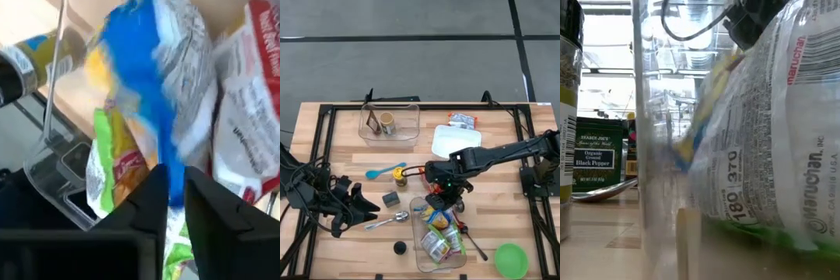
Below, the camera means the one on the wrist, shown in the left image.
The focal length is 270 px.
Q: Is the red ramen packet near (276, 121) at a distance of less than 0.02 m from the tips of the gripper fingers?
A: no
